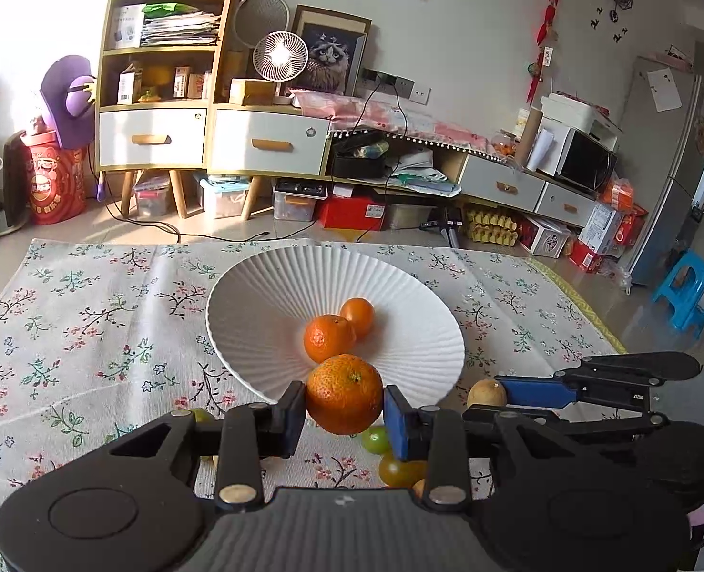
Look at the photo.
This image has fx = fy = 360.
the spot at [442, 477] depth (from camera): 6cm
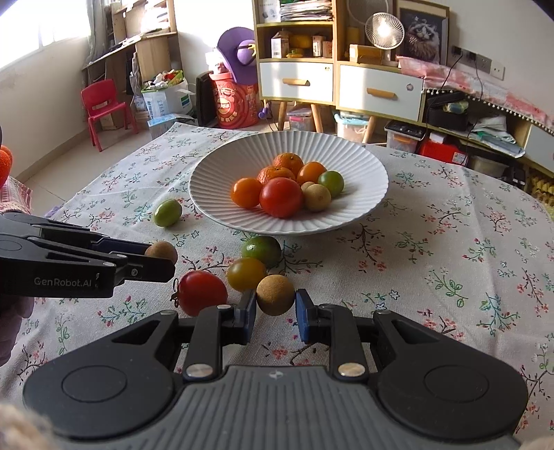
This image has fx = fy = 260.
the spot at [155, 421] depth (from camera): 4cm
